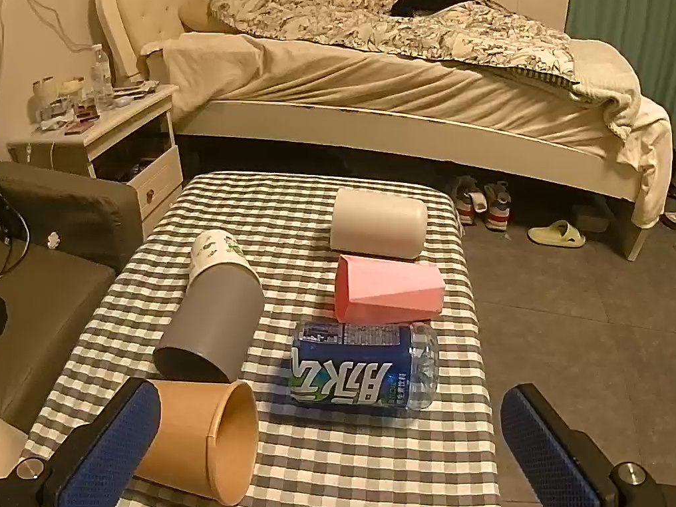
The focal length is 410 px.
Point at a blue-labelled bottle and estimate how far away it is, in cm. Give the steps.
Location: (345, 365)
Opposite edges: (291, 362), (437, 366)
Apparent size = sqrt((437 - 291)**2 + (366 - 362)**2) = 146 px
Physical size ~ 10.7 cm
Depth = focal length * physical size / apparent size = 410 * 10.7 / 146 = 30.0 cm
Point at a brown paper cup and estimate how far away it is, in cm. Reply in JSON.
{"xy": [205, 446], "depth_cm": 21.5}
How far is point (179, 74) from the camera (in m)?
1.30
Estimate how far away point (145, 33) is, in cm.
130.0
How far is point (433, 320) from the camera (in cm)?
40.3
